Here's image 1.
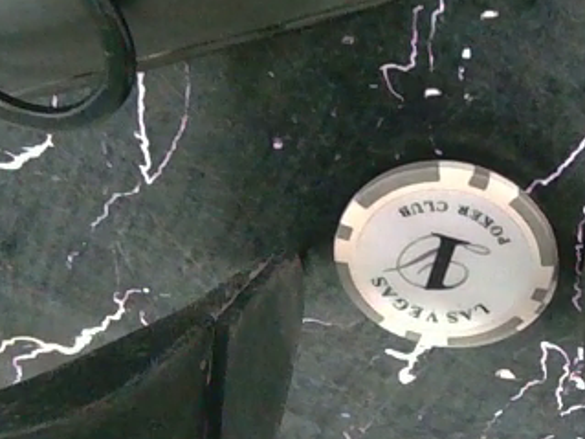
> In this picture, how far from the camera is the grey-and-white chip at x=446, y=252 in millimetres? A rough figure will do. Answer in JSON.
{"result_mm": 144}
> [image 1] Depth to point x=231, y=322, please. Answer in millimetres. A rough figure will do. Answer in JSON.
{"result_mm": 112}
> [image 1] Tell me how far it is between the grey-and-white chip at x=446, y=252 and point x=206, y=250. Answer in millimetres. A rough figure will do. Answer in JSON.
{"result_mm": 47}
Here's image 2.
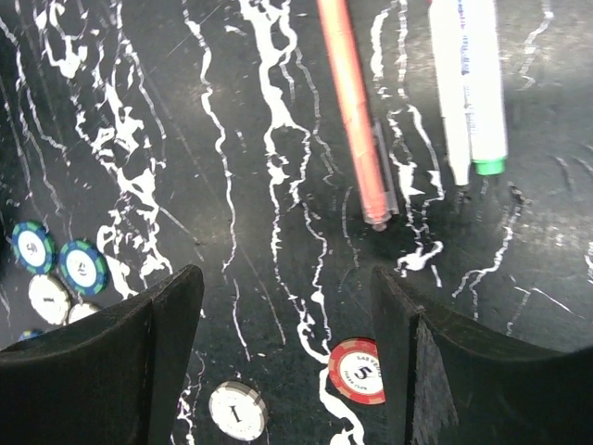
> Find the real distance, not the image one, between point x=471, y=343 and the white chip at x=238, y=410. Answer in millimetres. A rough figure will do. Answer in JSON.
{"result_mm": 219}
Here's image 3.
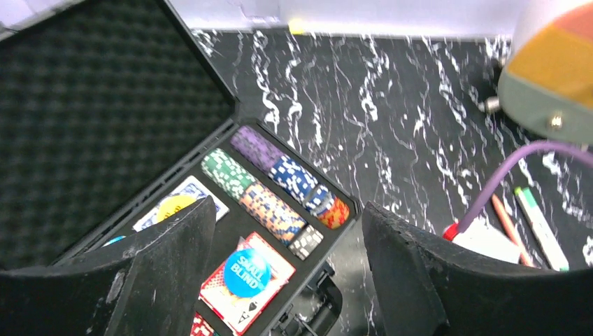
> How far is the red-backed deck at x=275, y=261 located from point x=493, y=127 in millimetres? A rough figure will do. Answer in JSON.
{"result_mm": 455}
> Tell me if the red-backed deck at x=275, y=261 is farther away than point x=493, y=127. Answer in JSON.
{"result": false}
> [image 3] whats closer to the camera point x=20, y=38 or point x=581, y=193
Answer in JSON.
{"result": "point x=20, y=38"}
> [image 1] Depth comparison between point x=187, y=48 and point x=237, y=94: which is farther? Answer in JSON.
{"result": "point x=237, y=94"}
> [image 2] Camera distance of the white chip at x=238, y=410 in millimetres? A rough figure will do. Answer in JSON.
{"result_mm": 255}
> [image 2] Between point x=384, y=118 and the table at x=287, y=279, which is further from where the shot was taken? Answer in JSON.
{"result": "table at x=287, y=279"}
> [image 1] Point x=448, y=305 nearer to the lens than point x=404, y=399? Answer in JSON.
{"result": true}
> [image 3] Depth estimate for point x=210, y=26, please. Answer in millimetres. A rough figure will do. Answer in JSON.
{"result_mm": 572}
